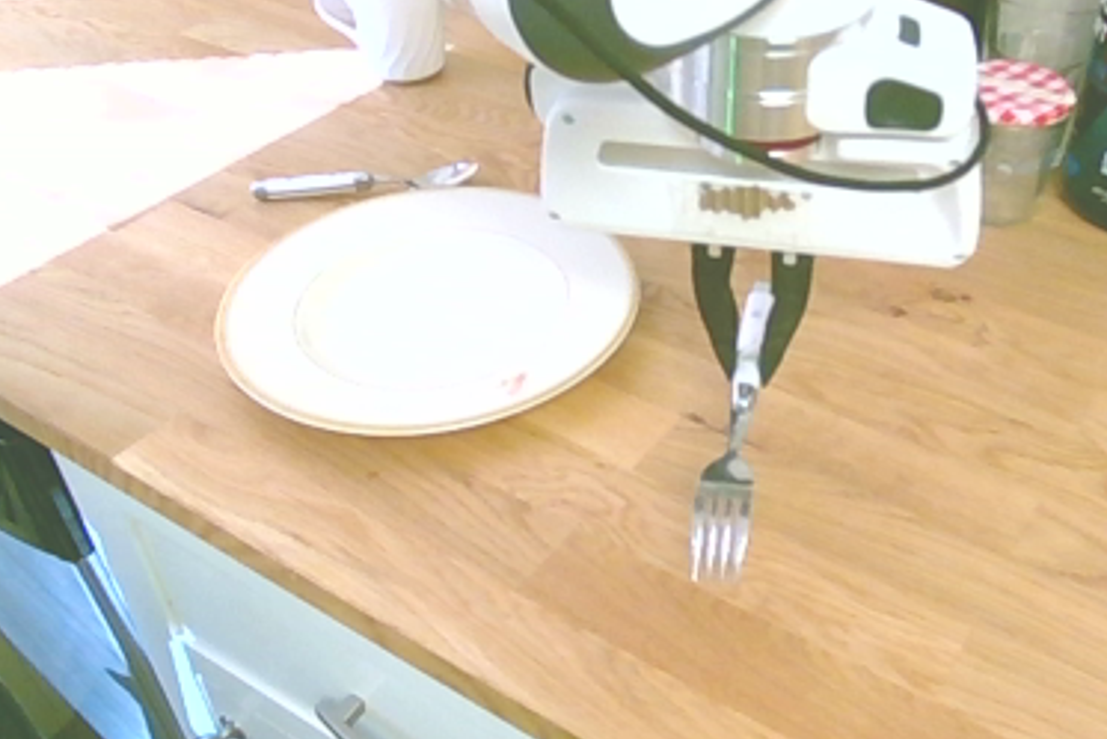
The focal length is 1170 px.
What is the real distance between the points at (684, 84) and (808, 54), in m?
0.053
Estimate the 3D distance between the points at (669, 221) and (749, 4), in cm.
16.3
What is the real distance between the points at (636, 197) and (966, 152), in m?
0.146
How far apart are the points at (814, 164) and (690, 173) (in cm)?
5.5
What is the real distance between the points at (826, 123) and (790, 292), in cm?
11.7
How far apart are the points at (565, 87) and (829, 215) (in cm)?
12.7
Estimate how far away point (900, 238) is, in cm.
51.6
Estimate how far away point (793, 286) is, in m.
0.556
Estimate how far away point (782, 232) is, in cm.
52.6
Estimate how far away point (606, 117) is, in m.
0.500
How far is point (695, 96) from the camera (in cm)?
46.2
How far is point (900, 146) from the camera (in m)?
0.473
